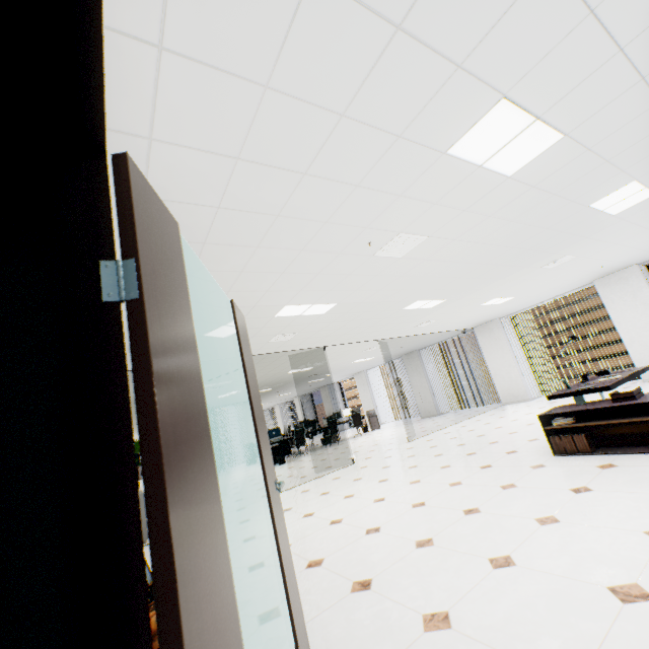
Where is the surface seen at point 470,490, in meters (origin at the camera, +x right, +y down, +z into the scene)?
(1.79, 2.04, 4.00)

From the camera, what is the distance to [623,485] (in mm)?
3066

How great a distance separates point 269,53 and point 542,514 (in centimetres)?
397

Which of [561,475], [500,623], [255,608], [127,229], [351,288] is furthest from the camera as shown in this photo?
[351,288]

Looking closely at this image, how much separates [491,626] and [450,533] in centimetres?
125

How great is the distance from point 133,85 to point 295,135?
0.88 m

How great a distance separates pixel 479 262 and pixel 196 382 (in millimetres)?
5335

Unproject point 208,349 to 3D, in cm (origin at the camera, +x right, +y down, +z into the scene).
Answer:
(-220, 47, 615)

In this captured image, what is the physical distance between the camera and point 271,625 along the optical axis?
2332 millimetres

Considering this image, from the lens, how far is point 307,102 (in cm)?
184

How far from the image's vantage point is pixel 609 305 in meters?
9.13

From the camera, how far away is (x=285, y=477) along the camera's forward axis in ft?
28.2

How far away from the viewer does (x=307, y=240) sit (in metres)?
3.29

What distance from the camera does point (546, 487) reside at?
3490mm

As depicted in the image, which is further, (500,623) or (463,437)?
(463,437)

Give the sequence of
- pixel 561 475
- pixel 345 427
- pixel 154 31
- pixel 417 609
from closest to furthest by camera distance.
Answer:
pixel 154 31 → pixel 417 609 → pixel 561 475 → pixel 345 427

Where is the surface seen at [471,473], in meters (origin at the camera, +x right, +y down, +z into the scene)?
(2.12, 2.15, 4.69)

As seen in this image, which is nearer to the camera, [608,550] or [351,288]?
[608,550]

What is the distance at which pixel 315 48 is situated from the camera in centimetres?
158

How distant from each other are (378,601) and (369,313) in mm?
4902

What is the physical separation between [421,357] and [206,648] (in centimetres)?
1511

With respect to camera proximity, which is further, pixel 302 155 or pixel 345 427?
pixel 345 427

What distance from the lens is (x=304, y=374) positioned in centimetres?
1330
